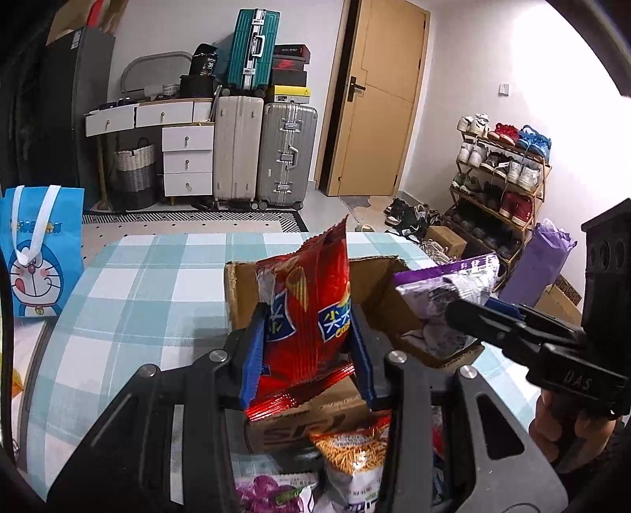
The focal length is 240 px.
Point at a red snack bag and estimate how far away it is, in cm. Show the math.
Pixel: (305, 285)
Endpoints: (270, 312), (349, 315)
Apparent size = √((349 - 270)² + (315 - 312)²) = 79 px
Physical size ≈ 3.4 cm
Distance = focal length × physical size / apparent size = 240 × 3.4 / 79 = 10.3 cm
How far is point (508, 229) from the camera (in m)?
1.637
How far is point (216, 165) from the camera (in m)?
1.951
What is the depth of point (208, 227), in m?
1.812
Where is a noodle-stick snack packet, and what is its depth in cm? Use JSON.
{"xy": [355, 455], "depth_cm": 12.4}
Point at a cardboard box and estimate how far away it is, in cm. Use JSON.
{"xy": [454, 244], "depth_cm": 188.0}
